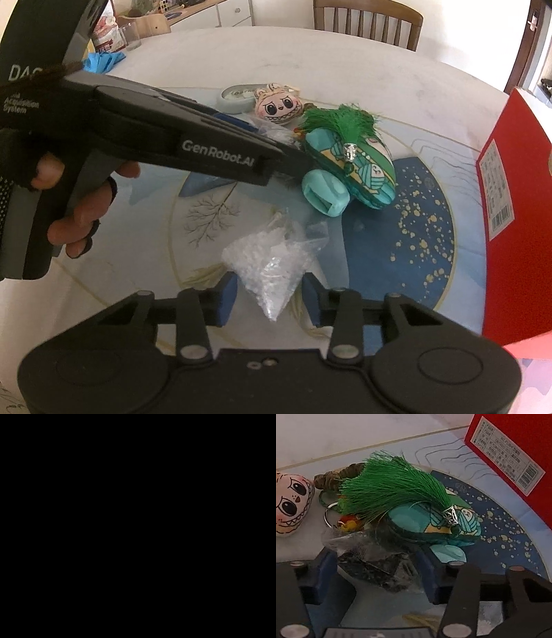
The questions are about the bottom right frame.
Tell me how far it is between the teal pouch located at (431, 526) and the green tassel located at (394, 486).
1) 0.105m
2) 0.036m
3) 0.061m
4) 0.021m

2

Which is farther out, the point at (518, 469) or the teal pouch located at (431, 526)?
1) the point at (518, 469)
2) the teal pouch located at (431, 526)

1

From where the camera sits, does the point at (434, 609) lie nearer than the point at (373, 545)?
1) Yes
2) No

2

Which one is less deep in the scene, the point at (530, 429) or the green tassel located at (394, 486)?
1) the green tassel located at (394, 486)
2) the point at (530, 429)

1

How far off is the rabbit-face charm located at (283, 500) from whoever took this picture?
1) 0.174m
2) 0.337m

1

